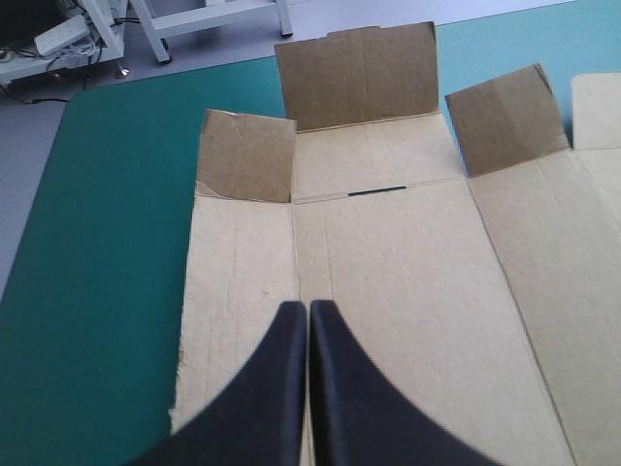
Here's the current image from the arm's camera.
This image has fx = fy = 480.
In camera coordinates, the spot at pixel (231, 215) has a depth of 0.483 m.
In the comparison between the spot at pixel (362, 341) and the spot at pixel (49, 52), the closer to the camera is the spot at pixel (362, 341).
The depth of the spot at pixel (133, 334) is 0.431 m.
